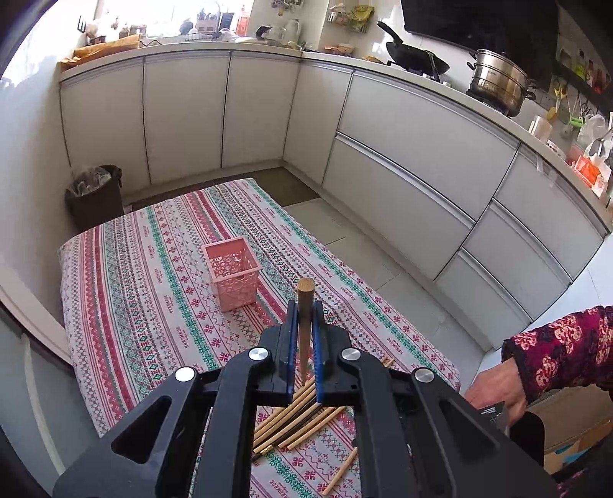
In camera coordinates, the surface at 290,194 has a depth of 127 cm.
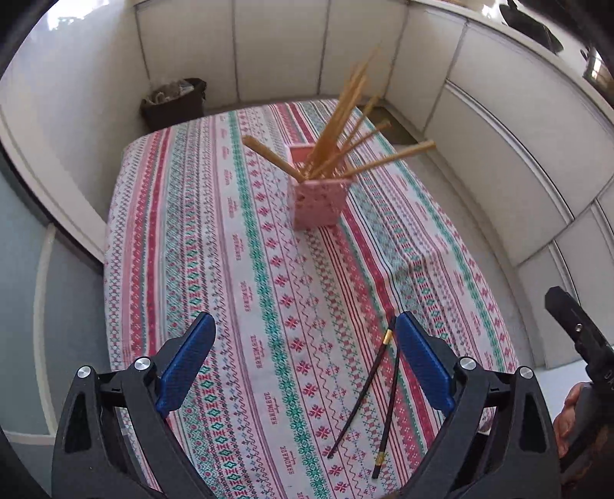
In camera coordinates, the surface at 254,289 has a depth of 29 cm.
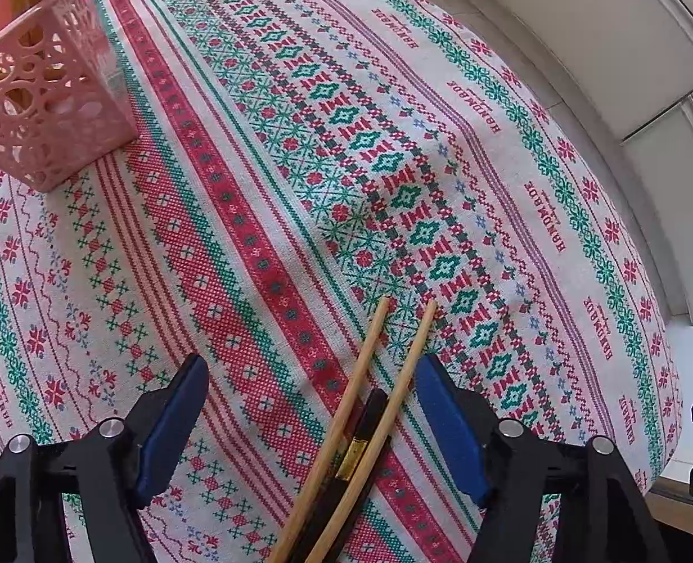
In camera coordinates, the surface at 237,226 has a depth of 14 cm.
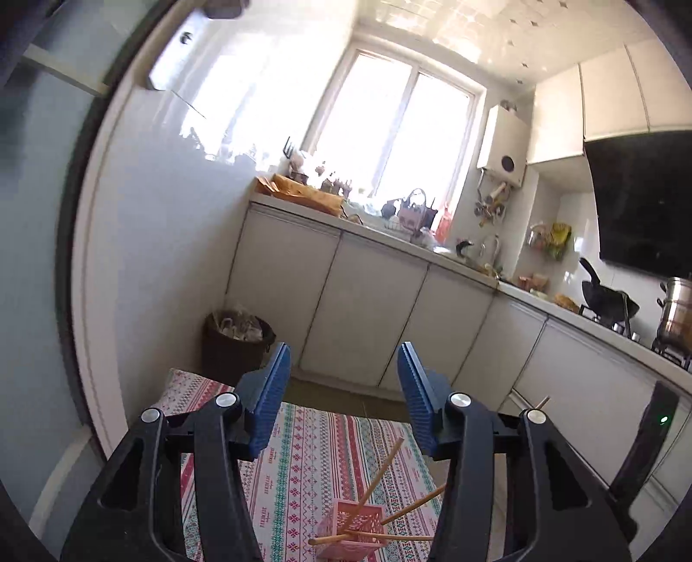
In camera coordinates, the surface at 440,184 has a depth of 170 cm.
